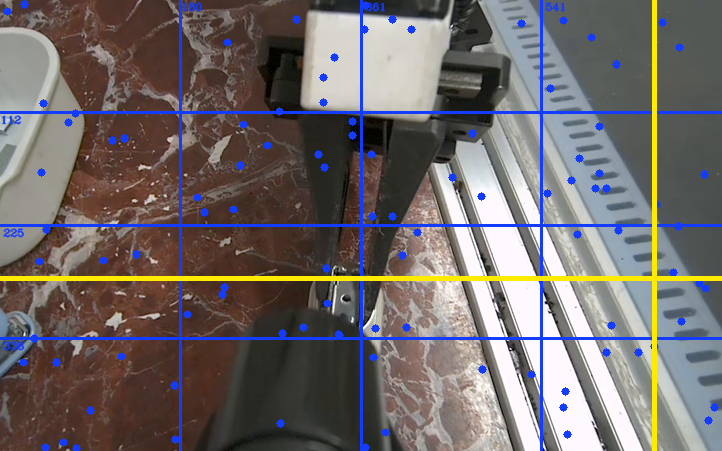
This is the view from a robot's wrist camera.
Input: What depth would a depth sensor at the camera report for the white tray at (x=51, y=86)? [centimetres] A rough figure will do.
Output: Depth: 23cm.
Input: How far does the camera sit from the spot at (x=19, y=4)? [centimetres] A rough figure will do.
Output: About 36cm from the camera.
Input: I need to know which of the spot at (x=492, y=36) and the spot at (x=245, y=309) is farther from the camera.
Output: The spot at (x=492, y=36) is further away.
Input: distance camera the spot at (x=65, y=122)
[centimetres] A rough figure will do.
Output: 26cm, roughly.
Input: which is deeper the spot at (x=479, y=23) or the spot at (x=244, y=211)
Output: The more distant is the spot at (x=479, y=23).
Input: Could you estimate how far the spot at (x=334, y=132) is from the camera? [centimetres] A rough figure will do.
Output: The depth is 16cm.
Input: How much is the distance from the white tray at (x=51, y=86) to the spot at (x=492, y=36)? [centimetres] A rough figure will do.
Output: 34cm
